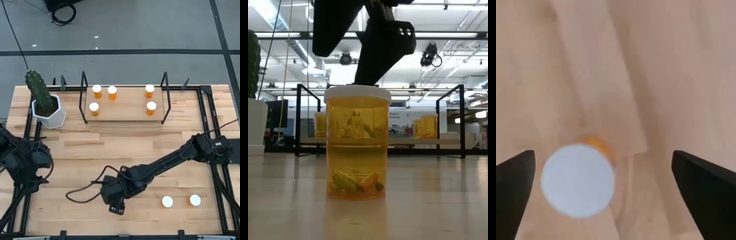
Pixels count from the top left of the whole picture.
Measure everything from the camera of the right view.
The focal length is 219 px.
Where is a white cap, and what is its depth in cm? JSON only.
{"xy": [577, 180], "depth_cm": 12.7}
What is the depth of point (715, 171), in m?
0.080
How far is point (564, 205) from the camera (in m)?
0.127
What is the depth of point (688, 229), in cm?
18.6
